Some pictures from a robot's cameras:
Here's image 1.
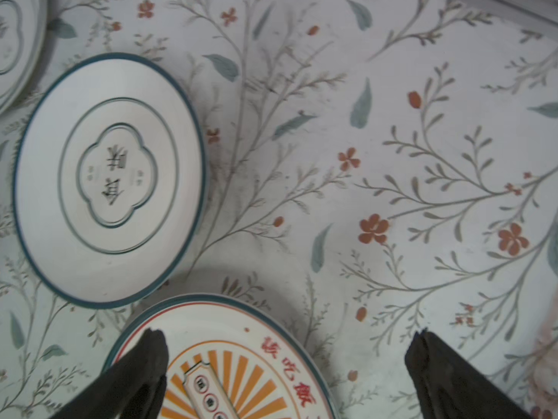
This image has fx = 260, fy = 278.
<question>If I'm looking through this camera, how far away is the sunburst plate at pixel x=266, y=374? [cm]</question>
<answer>17.5 centimeters</answer>
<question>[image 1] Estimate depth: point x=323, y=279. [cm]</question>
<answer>17.0 centimeters</answer>
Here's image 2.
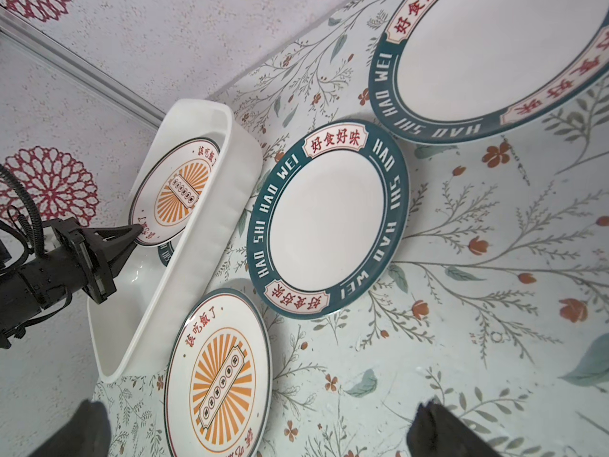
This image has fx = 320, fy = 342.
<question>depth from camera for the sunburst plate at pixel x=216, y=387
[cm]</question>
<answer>32.3 centimeters</answer>
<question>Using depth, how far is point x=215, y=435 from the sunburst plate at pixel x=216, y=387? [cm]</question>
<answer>4.1 centimeters</answer>
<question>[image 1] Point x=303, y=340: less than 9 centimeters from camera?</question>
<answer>No</answer>
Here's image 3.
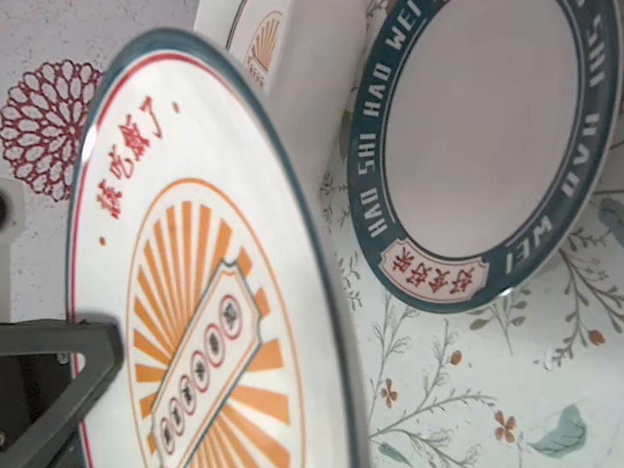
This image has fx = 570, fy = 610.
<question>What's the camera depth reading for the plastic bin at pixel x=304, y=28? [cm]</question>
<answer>35.2 centimeters</answer>
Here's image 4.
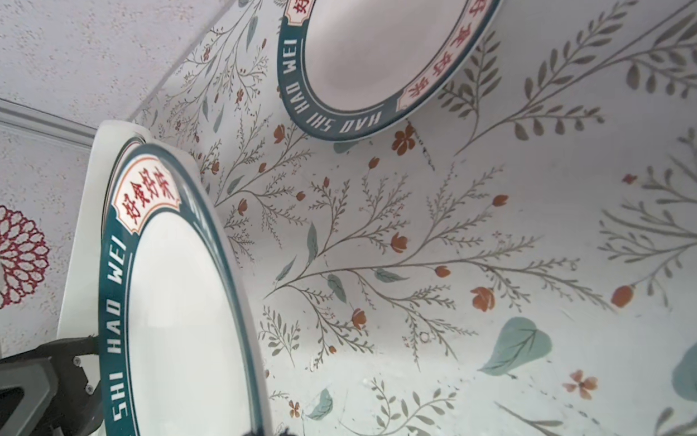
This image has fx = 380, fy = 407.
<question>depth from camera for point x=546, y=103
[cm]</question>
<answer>20.5 centimeters</answer>
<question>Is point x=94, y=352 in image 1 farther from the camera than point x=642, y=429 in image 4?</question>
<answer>Yes</answer>
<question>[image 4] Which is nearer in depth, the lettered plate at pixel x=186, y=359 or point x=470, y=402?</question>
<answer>The lettered plate at pixel x=186, y=359</answer>
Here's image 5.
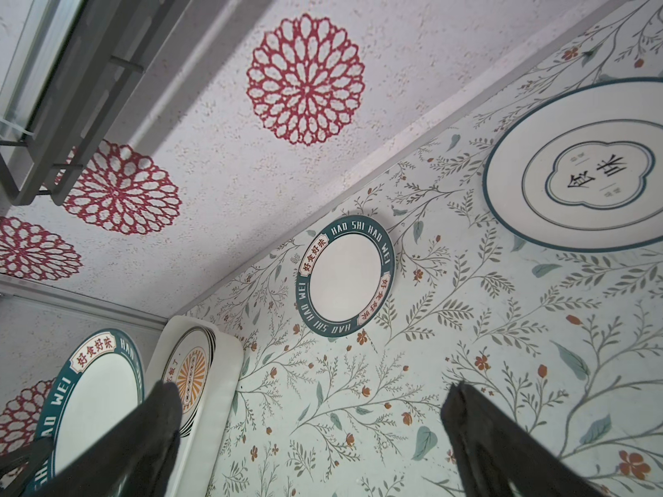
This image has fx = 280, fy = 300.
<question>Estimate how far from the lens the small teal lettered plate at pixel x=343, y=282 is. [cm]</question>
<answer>42.5 centimeters</answer>
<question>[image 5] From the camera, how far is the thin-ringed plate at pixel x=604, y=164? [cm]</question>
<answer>28.2 centimeters</answer>
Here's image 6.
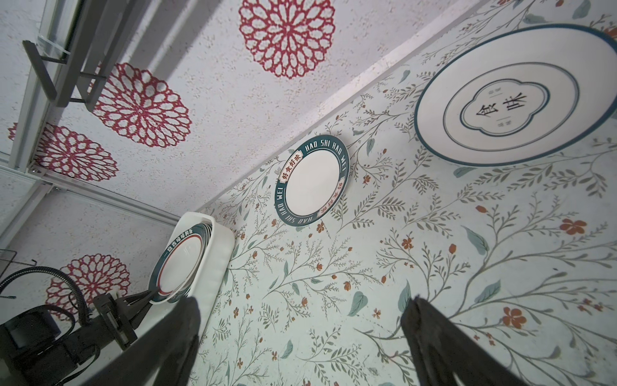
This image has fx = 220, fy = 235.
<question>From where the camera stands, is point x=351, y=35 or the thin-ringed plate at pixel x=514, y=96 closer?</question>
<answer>The thin-ringed plate at pixel x=514, y=96</answer>
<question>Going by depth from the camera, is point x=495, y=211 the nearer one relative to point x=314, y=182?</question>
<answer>Yes</answer>
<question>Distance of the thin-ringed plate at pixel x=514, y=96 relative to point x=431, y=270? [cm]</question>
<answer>21.4 centimeters</answer>
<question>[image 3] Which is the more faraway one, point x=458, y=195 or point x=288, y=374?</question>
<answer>Point x=458, y=195</answer>
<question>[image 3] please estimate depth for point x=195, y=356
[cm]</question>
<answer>17.0 centimeters</answer>
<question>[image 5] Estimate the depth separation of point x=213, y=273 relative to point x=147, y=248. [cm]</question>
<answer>10.3 centimeters</answer>
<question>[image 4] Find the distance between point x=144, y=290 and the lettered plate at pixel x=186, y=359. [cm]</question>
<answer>4.1 centimeters</answer>
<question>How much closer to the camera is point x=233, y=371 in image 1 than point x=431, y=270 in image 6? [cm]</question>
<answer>5.9 centimeters</answer>
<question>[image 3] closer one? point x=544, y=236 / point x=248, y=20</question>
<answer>Point x=544, y=236</answer>
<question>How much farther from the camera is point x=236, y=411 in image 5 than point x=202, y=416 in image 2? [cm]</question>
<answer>14.6 centimeters</answer>
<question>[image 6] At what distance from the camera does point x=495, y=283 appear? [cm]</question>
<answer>20.5 centimeters</answer>
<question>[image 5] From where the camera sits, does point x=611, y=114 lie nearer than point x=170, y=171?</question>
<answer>Yes</answer>
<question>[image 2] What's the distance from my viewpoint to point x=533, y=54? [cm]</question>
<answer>23.4 centimeters</answer>
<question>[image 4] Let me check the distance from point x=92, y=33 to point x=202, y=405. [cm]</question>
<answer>54.7 centimeters</answer>
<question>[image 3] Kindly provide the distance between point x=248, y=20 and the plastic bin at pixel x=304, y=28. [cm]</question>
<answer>19.5 centimeters</answer>
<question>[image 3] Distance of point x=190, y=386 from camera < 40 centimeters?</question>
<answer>Yes</answer>
